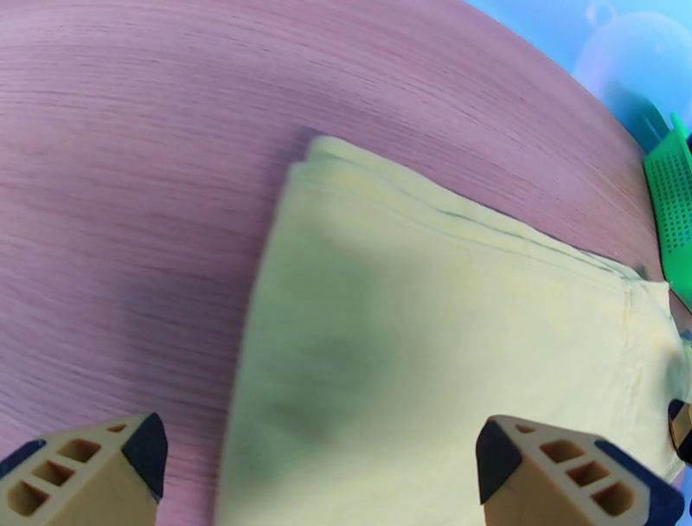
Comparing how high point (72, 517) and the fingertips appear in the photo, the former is lower.
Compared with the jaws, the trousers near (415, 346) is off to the right.
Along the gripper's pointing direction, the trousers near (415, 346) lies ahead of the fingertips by 0.063 m.
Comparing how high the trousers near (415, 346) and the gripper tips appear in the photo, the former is higher.
